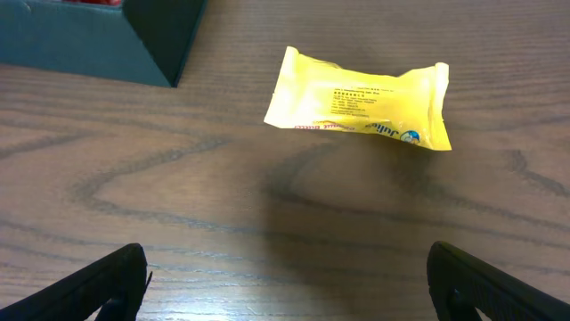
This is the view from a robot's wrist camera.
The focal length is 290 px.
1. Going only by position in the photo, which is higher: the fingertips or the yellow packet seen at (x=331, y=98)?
the yellow packet seen at (x=331, y=98)
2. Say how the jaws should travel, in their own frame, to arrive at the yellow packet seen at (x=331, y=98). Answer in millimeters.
right: 34 millimeters, up: 26 millimeters, forward: 130 millimeters
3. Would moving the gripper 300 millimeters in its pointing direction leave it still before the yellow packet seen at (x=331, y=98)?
no
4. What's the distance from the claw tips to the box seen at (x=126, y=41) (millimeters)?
177 millimeters
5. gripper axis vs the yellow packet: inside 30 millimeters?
no
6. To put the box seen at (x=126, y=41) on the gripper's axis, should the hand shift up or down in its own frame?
up
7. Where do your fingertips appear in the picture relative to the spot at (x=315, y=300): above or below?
above
